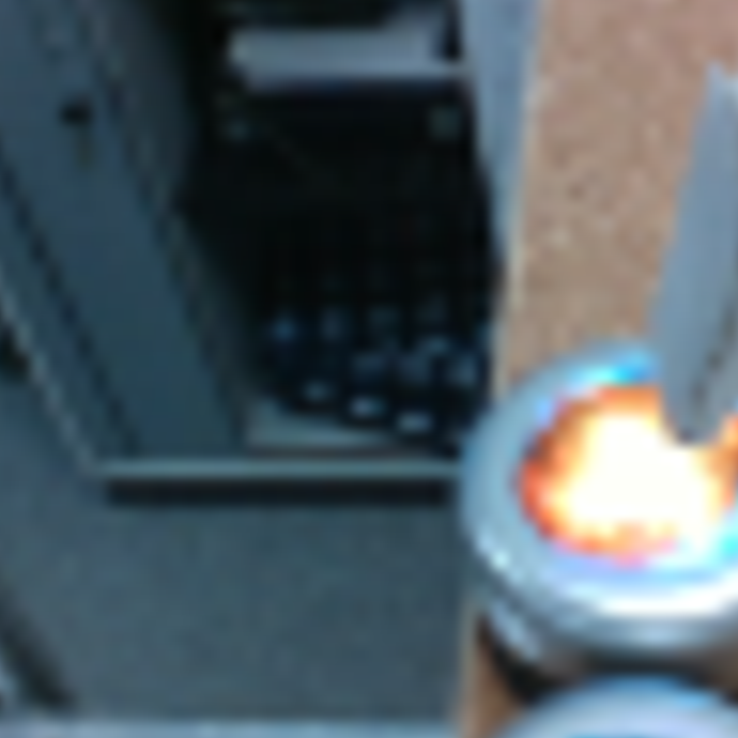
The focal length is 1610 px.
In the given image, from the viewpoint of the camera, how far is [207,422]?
1.835 m

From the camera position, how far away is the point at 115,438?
1.879 metres

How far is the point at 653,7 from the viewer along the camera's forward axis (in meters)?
0.434

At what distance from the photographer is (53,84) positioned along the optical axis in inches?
59.45

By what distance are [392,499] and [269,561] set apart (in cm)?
15.7

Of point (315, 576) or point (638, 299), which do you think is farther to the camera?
point (315, 576)

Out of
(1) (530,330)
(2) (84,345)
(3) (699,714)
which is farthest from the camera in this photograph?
(2) (84,345)

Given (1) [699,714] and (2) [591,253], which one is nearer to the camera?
(1) [699,714]

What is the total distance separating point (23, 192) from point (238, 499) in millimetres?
471

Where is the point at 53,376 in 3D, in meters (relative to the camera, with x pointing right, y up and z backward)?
(-0.347, -0.008, -1.777)

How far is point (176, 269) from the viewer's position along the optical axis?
1.670m

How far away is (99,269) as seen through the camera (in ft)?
5.536

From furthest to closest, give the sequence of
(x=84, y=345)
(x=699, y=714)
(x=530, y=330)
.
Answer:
(x=84, y=345), (x=530, y=330), (x=699, y=714)

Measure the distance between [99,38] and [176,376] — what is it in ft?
1.478

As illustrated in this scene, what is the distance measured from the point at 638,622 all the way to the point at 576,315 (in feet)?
0.366

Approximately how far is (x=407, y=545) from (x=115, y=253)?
46.7cm

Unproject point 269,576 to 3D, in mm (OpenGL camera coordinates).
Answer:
(-113, -235, -1829)

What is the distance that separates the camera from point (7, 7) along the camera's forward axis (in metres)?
1.455

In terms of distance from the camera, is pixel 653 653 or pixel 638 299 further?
pixel 638 299

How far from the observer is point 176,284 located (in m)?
1.675

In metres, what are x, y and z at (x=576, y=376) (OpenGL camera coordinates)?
(0.039, -0.001, -0.301)

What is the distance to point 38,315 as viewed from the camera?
68.19 inches

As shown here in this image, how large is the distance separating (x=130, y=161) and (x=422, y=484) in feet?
1.678
